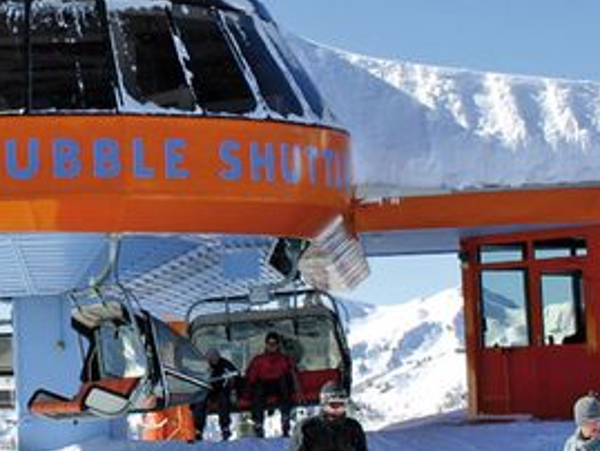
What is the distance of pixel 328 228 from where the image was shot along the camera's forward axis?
71.5 ft

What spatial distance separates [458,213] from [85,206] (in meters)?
7.83

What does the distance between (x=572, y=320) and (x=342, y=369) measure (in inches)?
138

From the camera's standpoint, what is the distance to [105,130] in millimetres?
18707

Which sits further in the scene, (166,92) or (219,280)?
(219,280)

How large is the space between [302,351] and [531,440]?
5.29m

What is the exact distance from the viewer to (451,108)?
88.0 ft

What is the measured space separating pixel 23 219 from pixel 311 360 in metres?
7.06

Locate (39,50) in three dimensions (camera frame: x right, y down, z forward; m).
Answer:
(-2.95, -1.98, 18.98)

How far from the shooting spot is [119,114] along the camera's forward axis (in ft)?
61.5

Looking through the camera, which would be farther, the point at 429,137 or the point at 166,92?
the point at 429,137

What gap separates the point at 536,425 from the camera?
2170cm

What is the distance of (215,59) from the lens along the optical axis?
1991 cm

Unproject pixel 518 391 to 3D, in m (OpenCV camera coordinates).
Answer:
(3.29, 2.50, 25.17)

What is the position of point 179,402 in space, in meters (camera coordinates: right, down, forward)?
(-1.51, 2.22, 20.91)

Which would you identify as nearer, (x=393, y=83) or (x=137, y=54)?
(x=137, y=54)

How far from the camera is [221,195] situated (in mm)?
19369

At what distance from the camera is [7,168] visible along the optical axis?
60.8 ft

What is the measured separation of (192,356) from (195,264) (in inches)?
70.1

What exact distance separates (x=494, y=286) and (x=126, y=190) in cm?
844

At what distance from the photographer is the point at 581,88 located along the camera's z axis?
27008 mm
